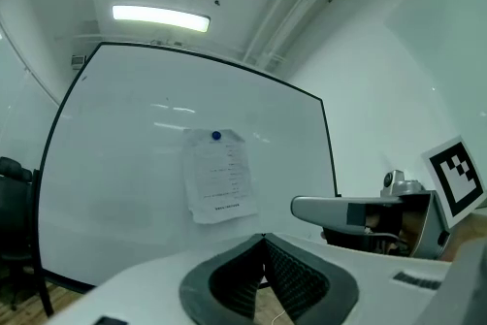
<question>Width of the paper at (216, 173) please. Roughly is fine.</question>
<answer>0.21 m</answer>
